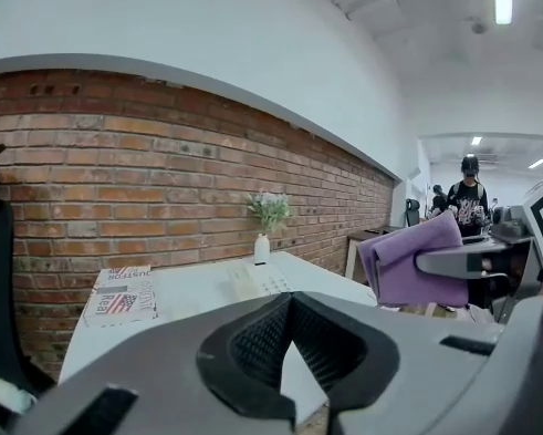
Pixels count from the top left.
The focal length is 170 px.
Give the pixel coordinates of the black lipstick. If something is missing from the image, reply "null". null
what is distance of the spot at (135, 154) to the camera I'd say 47.2 cm.
